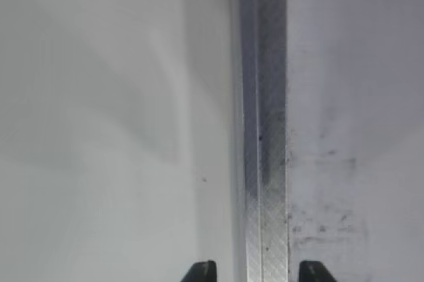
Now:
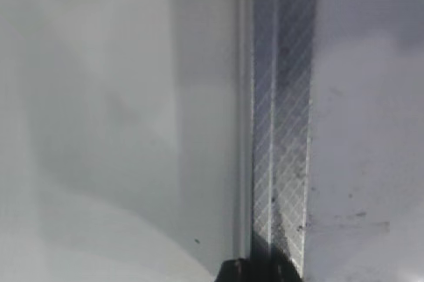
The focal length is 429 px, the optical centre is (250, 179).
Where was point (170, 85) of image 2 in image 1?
[181, 51]
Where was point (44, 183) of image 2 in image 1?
[89, 126]
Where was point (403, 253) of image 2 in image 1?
[369, 188]
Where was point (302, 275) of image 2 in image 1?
[287, 203]
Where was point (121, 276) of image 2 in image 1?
[146, 204]
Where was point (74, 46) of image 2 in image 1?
[112, 22]
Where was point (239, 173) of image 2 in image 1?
[235, 121]
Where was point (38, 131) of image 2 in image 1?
[86, 85]
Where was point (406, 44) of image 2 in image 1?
[359, 17]
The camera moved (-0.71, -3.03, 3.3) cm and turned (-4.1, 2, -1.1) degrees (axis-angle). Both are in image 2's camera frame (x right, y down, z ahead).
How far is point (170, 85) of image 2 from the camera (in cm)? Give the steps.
In image 1: (181, 51)
Lens distortion: small
Without the rotation = (181, 51) rotated by (4.1, -2, 1.1) degrees = (166, 14)
Parallax in y = 14 - 85 = -71 px
Pixels from centre = 14 - 179 = -165 px
Depth = (focal length * move down - pixels from centre * move ahead) / parallax = (429 * (-3.03) - (-165) * 3.3) / (-71) = (-1299.87 - (-544.5)) / (-71) = -755.37 / (-71) = 10.6 cm
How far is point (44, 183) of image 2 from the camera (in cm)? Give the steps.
In image 1: (89, 126)
Lens distortion: small
Without the rotation = (89, 126) rotated by (4.1, -2, 1.1) degrees = (71, 90)
Parallax in y = 90 - 183 = -93 px
Pixels from centre = 90 - 179 = -89 px
Depth = (focal length * move down - pixels from centre * move ahead) / parallax = (429 * (-3.03) - (-89) * 3.3) / (-93) = (-1299.87 - (-293.7)) / (-93) = -1006.17 / (-93) = 10.8 cm
